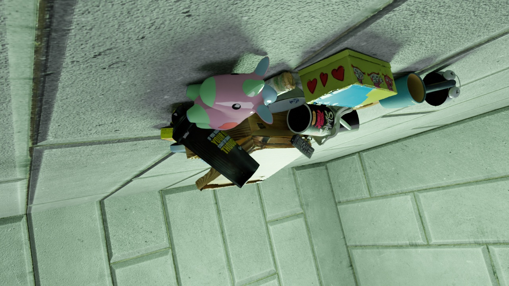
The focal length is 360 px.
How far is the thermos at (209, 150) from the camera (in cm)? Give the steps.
Opposite edges: (172, 113), (250, 178)
Physical size across the line of sight: about 22.9 cm
Size in the image = sqrt((250 - 172)^2 + (178 - 113)^2) = 102 px
Depth = focal length * physical size / size in the image = 360 * 22.9 / 102 = 80.8 cm
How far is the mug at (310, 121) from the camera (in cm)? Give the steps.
Opposite edges: (286, 118), (334, 121)
Physical size across the line of sight: about 12.4 cm
Size in the image = sqrt((334 - 286)^2 + (121 - 118)^2) = 48 px
Depth = focal length * physical size / size in the image = 360 * 12.4 / 48 = 93.0 cm
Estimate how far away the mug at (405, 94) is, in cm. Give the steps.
Opposite edges: (379, 101), (425, 86)
Physical size across the line of sight: about 13.4 cm
Size in the image = sqrt((425 - 379)^2 + (101 - 86)^2) = 48 px
Depth = focal length * physical size / size in the image = 360 * 13.4 / 48 = 100.5 cm
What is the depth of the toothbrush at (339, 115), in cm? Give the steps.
Opposite edges: (326, 105), (350, 129)
Physical size across the line of sight: about 10.7 cm
Size in the image = sqrt((350 - 326)^2 + (129 - 105)^2) = 34 px
Depth = focal length * physical size / size in the image = 360 * 10.7 / 34 = 113.3 cm
